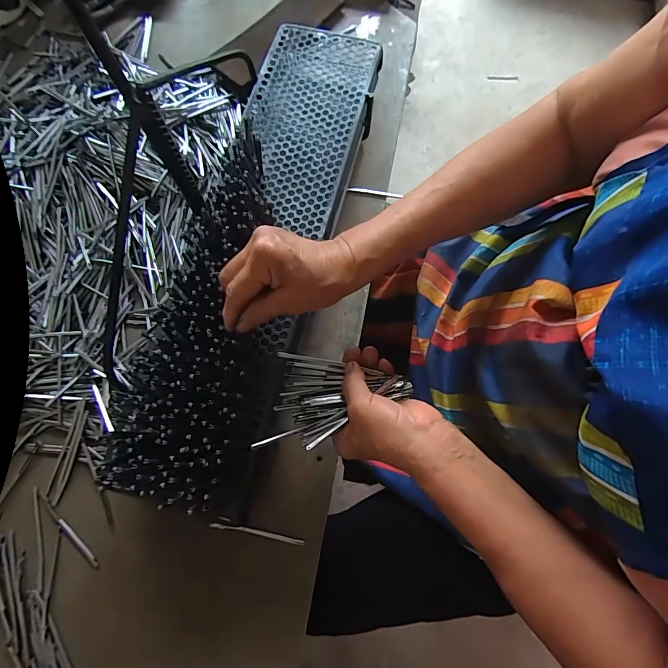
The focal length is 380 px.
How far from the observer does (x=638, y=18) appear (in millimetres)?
1297

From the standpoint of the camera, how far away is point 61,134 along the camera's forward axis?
0.503 m

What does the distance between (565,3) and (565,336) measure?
171.5cm

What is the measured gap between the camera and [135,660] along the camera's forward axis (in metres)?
0.384

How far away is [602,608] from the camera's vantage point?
0.249 metres

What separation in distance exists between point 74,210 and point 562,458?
615 mm

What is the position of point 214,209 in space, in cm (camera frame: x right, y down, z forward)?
(-12.3, -12.7, 38.9)

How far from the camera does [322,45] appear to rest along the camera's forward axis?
20.04 inches

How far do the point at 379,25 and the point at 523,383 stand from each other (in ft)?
2.088

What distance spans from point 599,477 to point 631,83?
0.243 m

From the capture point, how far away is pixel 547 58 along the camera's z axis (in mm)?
1262

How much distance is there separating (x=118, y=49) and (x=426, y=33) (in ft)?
3.695

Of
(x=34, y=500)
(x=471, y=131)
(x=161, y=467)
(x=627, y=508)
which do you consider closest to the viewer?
(x=627, y=508)

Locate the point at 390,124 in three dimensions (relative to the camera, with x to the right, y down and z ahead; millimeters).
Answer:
(85, -318, 575)

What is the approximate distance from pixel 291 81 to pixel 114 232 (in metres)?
0.305

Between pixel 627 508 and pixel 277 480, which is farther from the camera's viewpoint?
pixel 277 480

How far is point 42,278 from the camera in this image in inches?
19.00

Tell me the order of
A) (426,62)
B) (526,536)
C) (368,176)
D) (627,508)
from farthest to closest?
1. (426,62)
2. (368,176)
3. (526,536)
4. (627,508)

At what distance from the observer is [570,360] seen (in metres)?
0.268

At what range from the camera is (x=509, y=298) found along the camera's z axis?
0.337 metres

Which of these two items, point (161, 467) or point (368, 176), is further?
point (368, 176)

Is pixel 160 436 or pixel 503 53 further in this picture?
pixel 503 53

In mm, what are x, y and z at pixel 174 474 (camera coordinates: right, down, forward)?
(-136, 120, 323)
